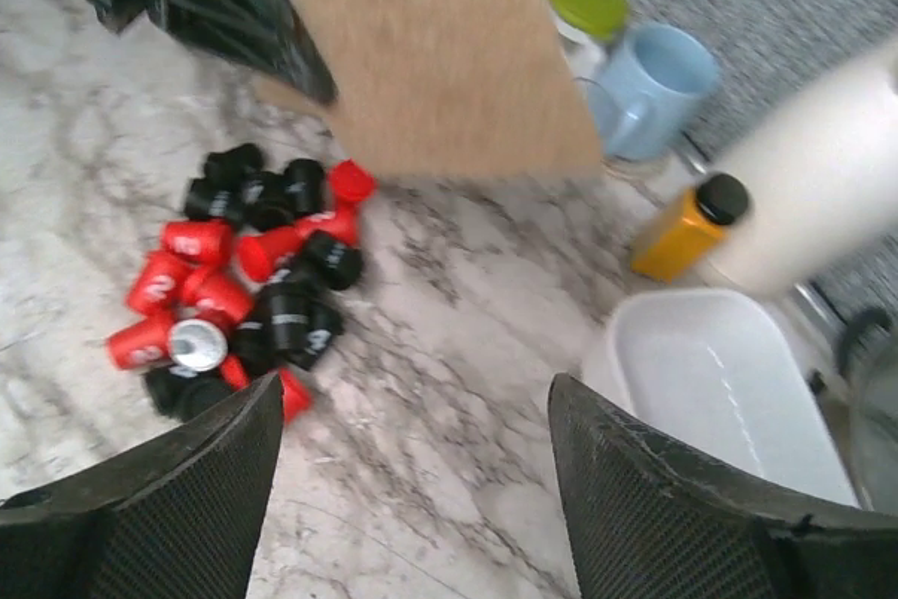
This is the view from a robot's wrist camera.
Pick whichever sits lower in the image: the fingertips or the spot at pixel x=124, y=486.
the spot at pixel x=124, y=486
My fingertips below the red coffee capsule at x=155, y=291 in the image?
yes
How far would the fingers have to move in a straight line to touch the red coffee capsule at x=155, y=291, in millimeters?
around 297 mm
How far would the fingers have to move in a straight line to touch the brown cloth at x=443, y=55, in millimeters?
around 140 mm
